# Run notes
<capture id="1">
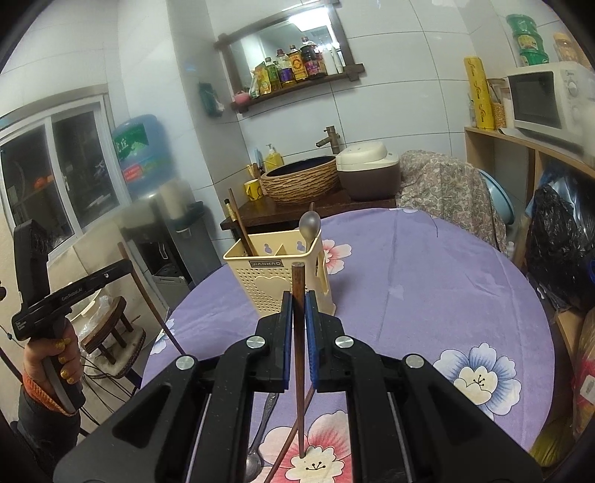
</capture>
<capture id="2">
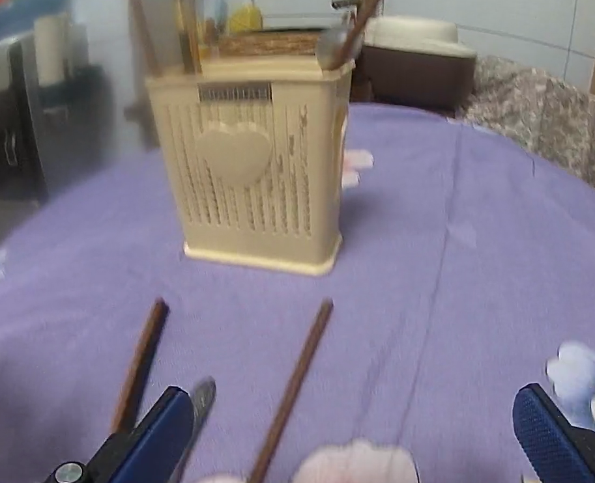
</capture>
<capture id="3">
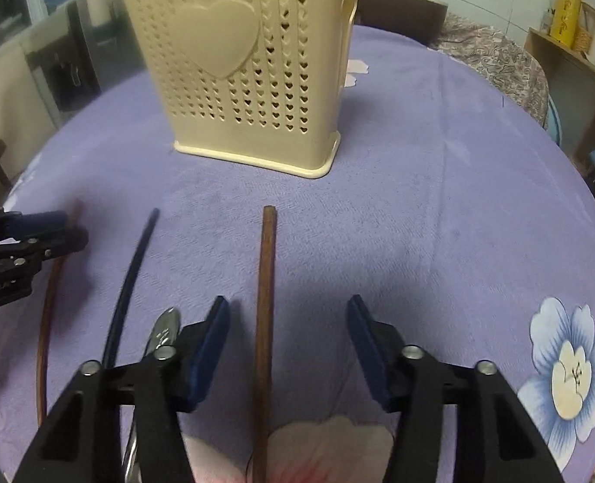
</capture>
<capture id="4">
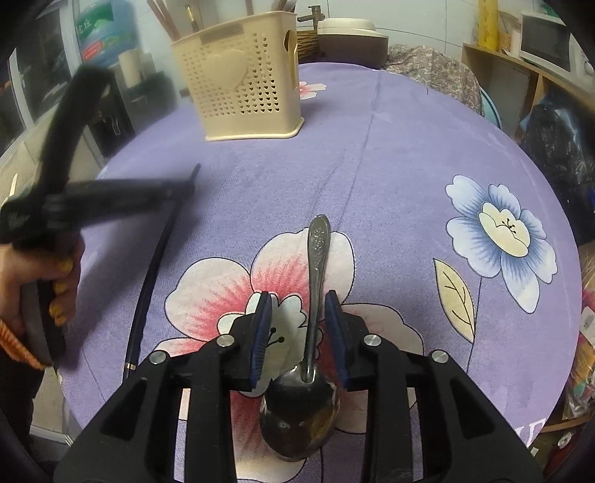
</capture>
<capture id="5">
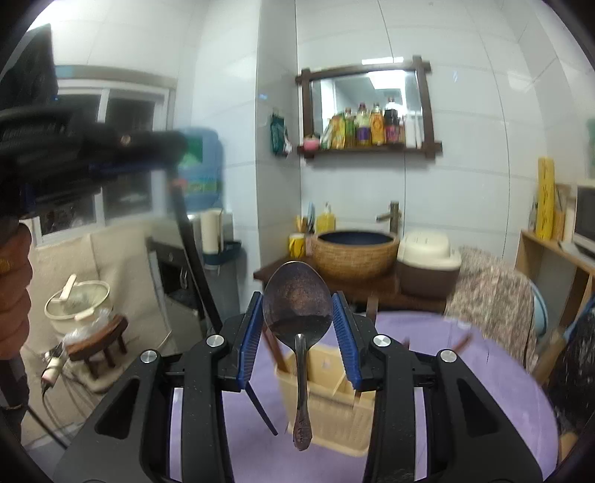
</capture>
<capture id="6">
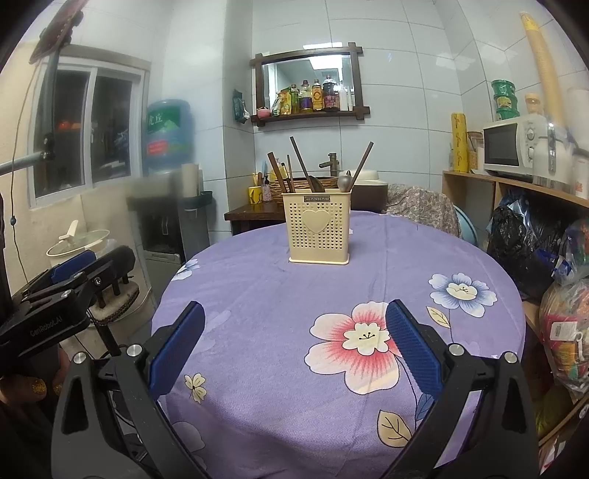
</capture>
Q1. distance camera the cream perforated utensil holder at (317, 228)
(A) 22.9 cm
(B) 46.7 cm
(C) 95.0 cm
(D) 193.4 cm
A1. (B) 46.7 cm

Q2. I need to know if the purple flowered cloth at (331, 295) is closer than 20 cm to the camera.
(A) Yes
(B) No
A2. (B) No

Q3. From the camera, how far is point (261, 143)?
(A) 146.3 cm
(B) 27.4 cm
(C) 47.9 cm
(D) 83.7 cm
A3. (A) 146.3 cm

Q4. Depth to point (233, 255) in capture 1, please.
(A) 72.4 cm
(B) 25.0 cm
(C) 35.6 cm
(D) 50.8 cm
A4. (C) 35.6 cm

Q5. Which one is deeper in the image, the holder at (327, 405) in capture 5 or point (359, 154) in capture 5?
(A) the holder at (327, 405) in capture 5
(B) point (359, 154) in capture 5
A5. (B) point (359, 154) in capture 5

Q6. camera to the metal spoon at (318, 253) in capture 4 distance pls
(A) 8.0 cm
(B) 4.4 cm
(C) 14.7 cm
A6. (C) 14.7 cm

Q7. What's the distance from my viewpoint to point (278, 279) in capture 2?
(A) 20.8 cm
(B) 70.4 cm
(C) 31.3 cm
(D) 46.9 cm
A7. (C) 31.3 cm

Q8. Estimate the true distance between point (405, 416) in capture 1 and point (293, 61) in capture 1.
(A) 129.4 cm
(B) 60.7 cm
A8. (A) 129.4 cm

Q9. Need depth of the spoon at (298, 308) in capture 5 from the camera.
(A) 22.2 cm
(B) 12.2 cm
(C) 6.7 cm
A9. (B) 12.2 cm

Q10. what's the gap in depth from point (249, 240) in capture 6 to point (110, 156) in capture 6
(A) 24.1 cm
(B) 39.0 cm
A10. (A) 24.1 cm

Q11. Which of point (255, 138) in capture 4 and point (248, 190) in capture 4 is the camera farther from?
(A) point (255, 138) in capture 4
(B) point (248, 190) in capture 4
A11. (A) point (255, 138) in capture 4

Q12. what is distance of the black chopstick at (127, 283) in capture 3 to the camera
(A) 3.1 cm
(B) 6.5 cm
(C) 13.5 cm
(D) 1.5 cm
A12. (C) 13.5 cm

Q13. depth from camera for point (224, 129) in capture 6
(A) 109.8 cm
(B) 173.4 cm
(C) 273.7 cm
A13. (A) 109.8 cm

